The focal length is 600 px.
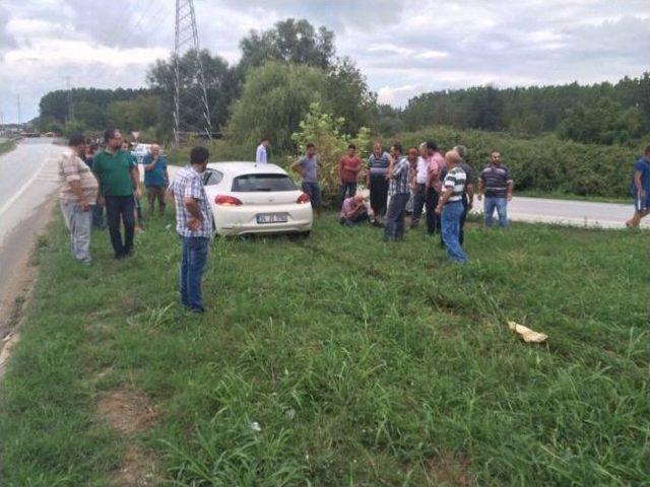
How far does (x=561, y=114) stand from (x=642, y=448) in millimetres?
83891

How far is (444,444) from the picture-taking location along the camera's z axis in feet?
11.5

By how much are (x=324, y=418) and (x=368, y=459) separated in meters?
0.50

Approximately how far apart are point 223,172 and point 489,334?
20.0 ft

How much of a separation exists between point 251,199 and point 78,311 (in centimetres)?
397

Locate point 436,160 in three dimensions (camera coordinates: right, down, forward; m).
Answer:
(1.88, -1.40, 10.08)

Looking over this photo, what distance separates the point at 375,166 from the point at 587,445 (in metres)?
9.33

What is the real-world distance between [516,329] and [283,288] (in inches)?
104

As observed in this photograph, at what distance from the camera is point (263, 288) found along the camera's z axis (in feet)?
22.5

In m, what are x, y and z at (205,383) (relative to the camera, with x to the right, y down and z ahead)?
(-0.87, 1.01, 4.34)

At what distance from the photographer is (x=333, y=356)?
4562 millimetres

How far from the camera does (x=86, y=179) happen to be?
8117 millimetres

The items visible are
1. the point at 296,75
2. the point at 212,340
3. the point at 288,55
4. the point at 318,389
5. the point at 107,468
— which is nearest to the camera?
the point at 107,468

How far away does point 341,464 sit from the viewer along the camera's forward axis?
3369mm

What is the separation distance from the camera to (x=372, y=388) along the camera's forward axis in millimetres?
4148

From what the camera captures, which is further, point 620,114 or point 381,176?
point 620,114

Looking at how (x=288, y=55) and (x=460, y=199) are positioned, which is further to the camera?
(x=288, y=55)

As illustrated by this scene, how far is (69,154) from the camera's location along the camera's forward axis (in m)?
7.88

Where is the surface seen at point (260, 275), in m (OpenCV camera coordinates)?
(-0.80, 0.40, 7.43)

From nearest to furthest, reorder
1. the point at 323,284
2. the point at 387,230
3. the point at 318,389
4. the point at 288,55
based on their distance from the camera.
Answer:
the point at 318,389 < the point at 323,284 < the point at 387,230 < the point at 288,55

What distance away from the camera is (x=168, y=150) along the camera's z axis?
5066 cm

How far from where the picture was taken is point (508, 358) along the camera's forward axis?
4613 millimetres

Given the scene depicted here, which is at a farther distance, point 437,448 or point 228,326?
point 228,326
